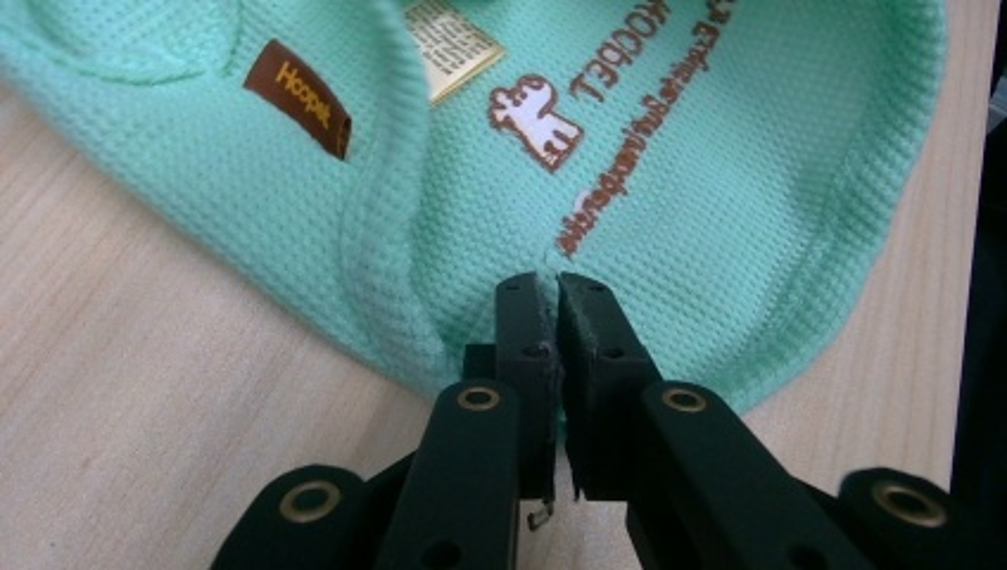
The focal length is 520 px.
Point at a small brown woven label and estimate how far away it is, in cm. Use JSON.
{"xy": [283, 81], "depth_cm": 10.1}
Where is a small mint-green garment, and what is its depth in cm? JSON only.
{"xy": [673, 155], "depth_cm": 12.1}
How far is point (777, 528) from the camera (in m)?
0.048
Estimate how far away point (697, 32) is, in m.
0.138
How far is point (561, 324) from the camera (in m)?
0.094
